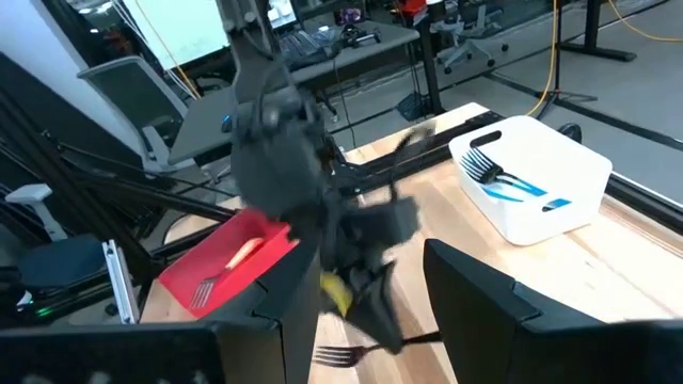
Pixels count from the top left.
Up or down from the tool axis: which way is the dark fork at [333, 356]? Down.
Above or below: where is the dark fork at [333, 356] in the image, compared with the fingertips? Below.
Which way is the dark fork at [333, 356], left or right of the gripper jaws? Left.
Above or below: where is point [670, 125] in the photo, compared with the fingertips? Above.
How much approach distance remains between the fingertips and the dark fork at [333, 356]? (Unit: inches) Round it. Around 9 in.
